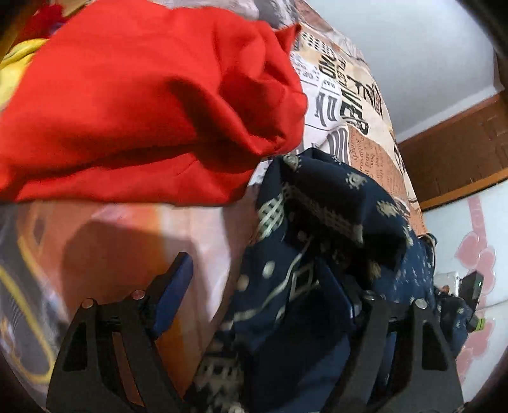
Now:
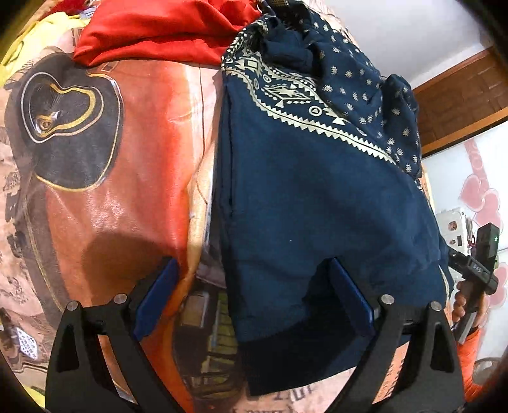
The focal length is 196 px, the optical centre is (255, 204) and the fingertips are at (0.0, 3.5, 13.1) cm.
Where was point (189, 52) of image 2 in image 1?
[165, 189]
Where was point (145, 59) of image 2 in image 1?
[92, 205]
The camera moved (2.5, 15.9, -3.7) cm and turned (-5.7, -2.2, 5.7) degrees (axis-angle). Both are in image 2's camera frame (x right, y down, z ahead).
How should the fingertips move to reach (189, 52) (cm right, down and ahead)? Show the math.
Match in image 1: (165, 189)
Lens distortion: too large to triangulate
Depth ≈ 15.9 cm
Right of the camera ≈ -7.3 cm
Down from the camera ≈ -16.8 cm
From the fingertips = (right, down, depth) - fingertips = (-7.3, -16.8, 15.9) - (0.0, 3.5, 13.1) = (-7.3, -20.3, 2.8) cm
Between the fingers? no
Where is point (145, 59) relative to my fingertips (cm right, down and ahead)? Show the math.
Match in image 1: (92, 205)
Lens distortion: too large to triangulate
Depth ≈ 13.8 cm
Right of the camera ≈ -11.5 cm
Down from the camera ≈ -15.2 cm
From the fingertips = (right, down, depth) - fingertips = (-11.5, -15.2, 13.8) - (0.0, 3.5, 13.1) = (-11.5, -18.7, 0.7) cm
Between the fingers? no
